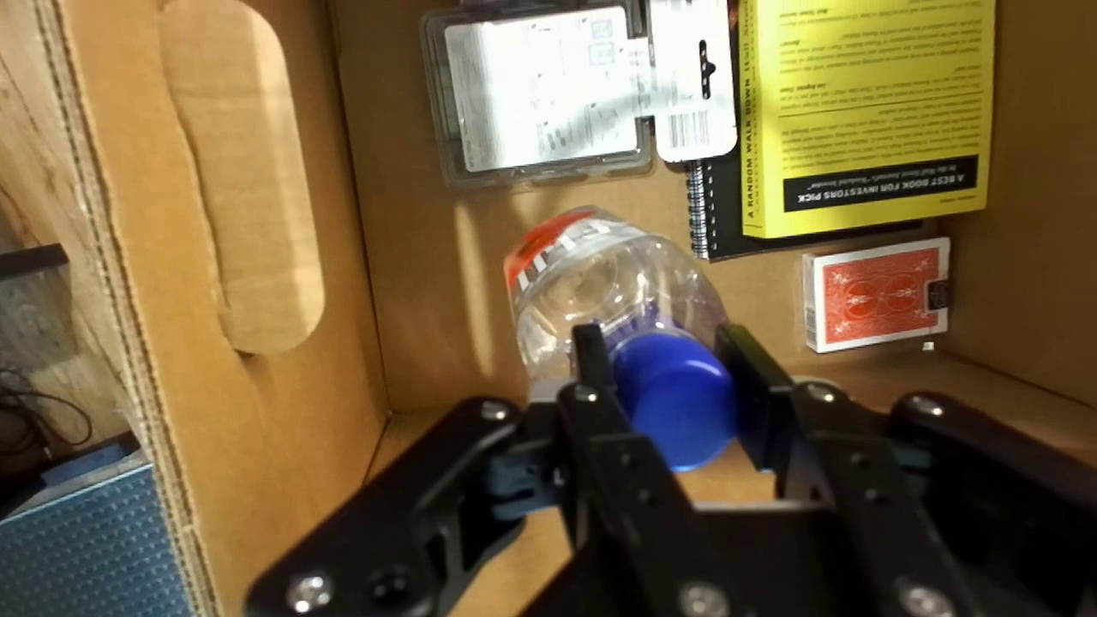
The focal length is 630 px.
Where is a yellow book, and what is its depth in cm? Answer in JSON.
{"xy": [866, 82], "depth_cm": 35.9}
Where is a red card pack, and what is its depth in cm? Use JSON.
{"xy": [878, 288], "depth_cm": 41.4}
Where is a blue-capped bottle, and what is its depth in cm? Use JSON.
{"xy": [600, 272], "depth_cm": 19.7}
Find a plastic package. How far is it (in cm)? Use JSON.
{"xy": [466, 174], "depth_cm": 36.7}
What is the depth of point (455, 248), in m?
0.40
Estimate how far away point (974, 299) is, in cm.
40.3
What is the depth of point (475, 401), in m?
0.12
